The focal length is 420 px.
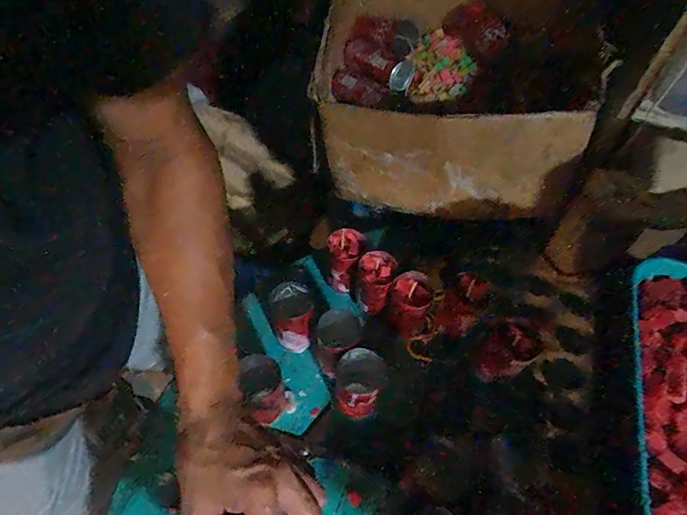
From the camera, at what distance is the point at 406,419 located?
0.47m

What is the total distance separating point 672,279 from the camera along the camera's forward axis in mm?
359

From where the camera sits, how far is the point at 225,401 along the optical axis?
1.176ft

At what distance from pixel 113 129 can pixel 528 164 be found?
0.47 meters

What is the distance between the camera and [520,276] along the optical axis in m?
0.62

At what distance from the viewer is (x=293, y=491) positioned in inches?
13.33

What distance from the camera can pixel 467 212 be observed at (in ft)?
2.04

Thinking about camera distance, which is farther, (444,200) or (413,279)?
(444,200)

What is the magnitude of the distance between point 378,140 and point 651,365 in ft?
1.38

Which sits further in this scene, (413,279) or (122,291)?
(413,279)

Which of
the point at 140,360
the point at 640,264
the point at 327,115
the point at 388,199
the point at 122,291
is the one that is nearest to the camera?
the point at 640,264

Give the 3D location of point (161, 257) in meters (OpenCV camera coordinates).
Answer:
(-0.161, 0.000, 0.366)

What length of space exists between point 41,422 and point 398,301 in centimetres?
40.3

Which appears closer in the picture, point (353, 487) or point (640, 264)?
point (640, 264)

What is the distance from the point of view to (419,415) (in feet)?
1.52

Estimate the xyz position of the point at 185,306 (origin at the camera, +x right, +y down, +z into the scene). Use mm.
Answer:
(-137, 43, 362)

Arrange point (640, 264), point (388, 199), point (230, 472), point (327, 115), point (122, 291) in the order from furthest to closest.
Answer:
1. point (388, 199)
2. point (327, 115)
3. point (122, 291)
4. point (640, 264)
5. point (230, 472)

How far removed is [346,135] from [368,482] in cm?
45.1

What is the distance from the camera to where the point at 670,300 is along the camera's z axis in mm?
345

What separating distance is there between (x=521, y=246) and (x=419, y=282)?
18.4 centimetres

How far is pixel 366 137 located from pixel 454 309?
273mm

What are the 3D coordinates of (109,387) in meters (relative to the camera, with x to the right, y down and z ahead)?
(-0.262, 0.146, 0.464)

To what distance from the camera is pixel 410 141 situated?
0.58 metres
